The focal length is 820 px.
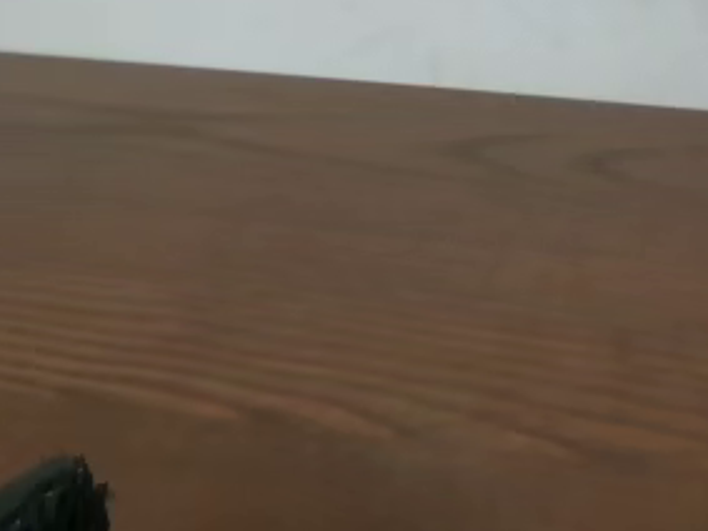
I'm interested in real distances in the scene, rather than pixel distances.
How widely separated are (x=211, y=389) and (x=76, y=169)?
219 millimetres

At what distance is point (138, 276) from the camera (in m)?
0.41

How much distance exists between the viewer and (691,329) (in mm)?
374

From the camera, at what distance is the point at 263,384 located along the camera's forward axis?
1.150 ft

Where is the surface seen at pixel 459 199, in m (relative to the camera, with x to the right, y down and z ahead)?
(0.062, -0.039, 0.471)

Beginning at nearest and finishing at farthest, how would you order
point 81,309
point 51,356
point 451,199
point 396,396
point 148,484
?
point 148,484, point 396,396, point 51,356, point 81,309, point 451,199

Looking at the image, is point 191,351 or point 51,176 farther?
point 51,176

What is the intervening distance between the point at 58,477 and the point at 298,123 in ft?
1.57

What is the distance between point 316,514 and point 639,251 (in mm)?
231

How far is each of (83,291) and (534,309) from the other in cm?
21.6

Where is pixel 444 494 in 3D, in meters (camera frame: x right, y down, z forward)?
(0.034, 0.083, 0.301)

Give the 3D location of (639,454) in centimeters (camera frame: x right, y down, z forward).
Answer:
(11.2, 7.4, 31.2)

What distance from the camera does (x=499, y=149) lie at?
52.6 cm

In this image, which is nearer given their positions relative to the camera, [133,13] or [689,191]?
[689,191]

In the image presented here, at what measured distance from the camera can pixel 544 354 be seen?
36.1cm

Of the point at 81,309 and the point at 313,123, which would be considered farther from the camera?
the point at 313,123

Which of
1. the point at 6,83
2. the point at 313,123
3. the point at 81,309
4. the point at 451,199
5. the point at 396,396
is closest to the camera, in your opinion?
the point at 396,396

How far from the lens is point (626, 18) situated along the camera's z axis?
547mm

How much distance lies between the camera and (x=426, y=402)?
0.34 m

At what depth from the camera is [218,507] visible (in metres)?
0.30

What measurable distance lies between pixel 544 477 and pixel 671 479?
0.05 m

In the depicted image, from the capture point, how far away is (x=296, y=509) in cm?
29.8

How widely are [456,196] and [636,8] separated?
0.21 m
